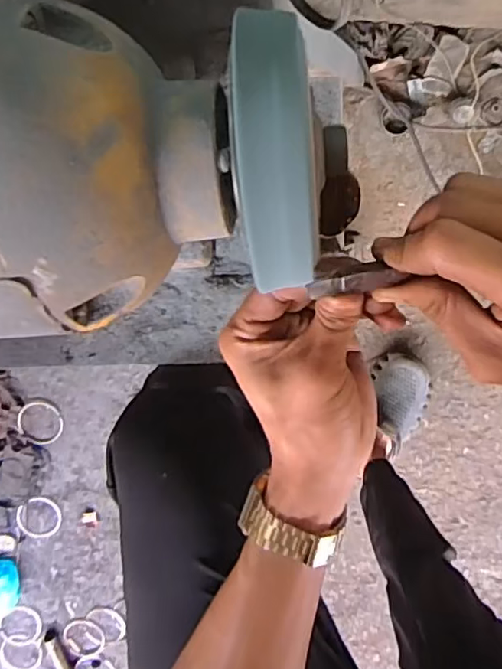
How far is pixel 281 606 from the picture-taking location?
312 mm

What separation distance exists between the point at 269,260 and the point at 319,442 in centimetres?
11.5

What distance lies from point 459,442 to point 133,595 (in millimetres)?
997

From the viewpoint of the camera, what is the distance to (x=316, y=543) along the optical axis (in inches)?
12.05

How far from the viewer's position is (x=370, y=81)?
3.395 ft

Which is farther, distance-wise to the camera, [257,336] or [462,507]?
[462,507]

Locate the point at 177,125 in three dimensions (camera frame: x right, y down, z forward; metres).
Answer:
(-0.027, -0.077, 0.209)

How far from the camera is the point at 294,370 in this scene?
0.929 feet

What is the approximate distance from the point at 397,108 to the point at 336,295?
92.3 cm

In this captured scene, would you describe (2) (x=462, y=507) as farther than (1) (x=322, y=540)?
Yes

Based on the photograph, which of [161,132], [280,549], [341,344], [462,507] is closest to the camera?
[161,132]

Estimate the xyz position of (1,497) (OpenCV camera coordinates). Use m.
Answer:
(-0.552, 0.353, 1.352)

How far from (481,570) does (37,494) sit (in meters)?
0.996

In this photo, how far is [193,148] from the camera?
0.208 metres

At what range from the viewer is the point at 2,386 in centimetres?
129.3

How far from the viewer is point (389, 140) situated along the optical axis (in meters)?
1.077

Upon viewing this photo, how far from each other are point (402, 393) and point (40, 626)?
3.344 feet

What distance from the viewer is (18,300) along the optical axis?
210mm

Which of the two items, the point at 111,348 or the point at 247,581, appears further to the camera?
the point at 111,348

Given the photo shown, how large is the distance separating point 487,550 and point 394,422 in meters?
0.405

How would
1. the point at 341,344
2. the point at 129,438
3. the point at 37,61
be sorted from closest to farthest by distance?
the point at 37,61, the point at 341,344, the point at 129,438

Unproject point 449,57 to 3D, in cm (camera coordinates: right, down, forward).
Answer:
(35.9, -50.3, 100.2)

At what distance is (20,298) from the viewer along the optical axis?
20.9cm
